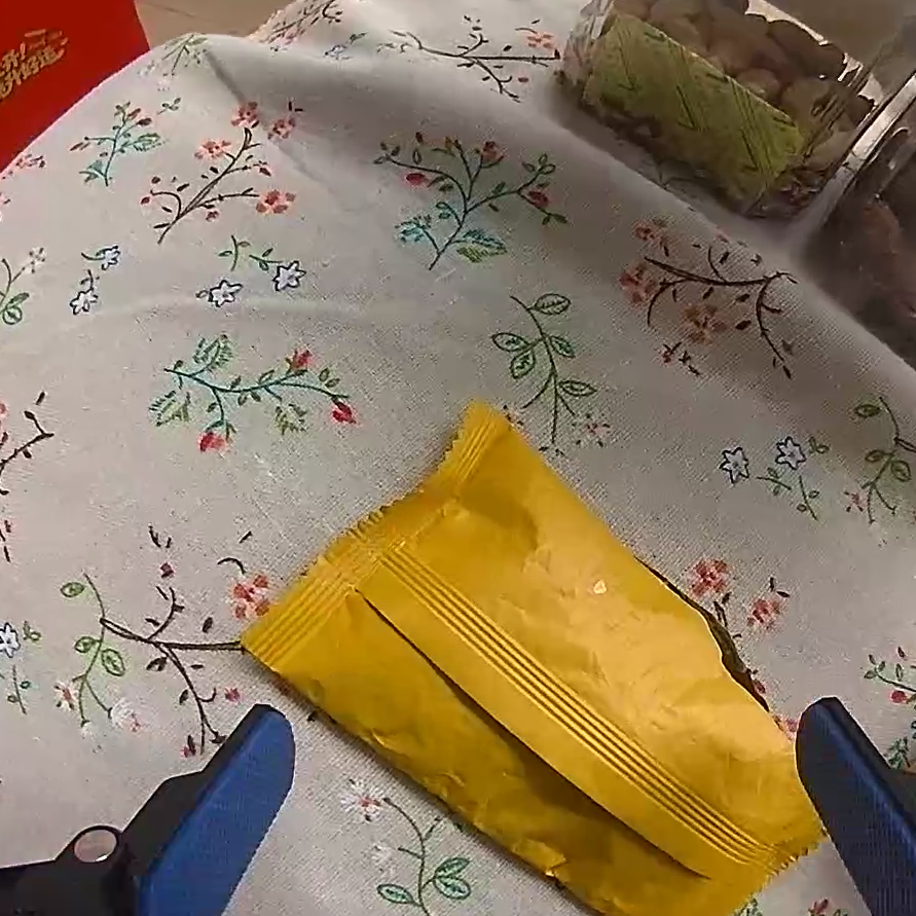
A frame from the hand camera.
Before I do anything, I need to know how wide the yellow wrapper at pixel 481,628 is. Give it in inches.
2.7in
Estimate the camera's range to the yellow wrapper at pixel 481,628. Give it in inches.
4.9in
